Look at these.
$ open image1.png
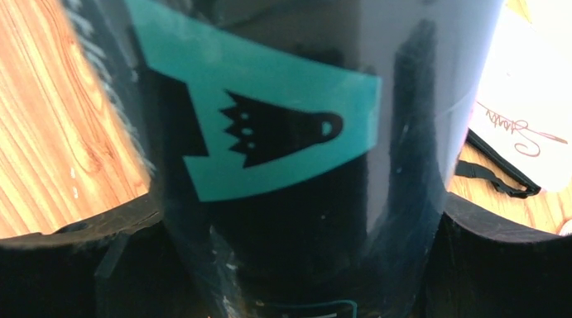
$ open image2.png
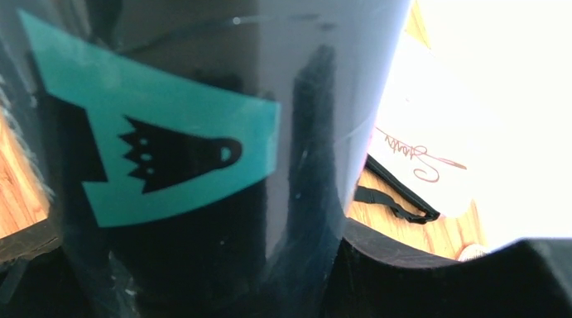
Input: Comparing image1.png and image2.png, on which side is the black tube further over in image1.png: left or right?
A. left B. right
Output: B.
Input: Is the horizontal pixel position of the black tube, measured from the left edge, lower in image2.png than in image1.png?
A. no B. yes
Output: B.
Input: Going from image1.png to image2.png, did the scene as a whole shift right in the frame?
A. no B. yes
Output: A.
